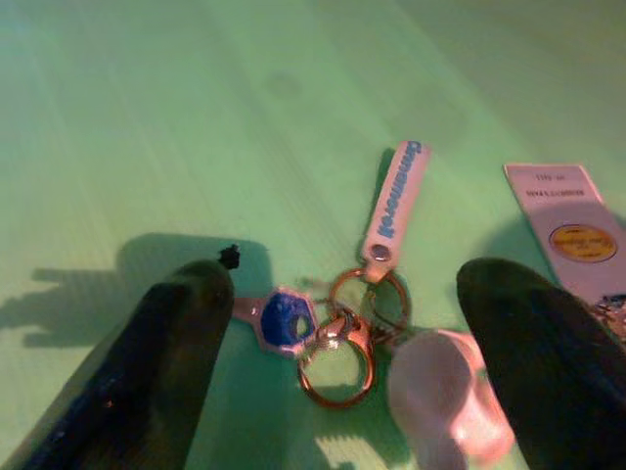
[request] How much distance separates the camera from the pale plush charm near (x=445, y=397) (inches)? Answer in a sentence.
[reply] The camera is separated from the pale plush charm near (x=445, y=397) by 4.6 inches.
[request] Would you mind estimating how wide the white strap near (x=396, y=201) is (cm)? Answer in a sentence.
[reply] The breadth of the white strap near (x=396, y=201) is about 1.6 centimetres.
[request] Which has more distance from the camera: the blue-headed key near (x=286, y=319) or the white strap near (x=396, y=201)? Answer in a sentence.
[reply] Comparing the white strap near (x=396, y=201) with the blue-headed key near (x=286, y=319), the object at greater depth is the white strap.
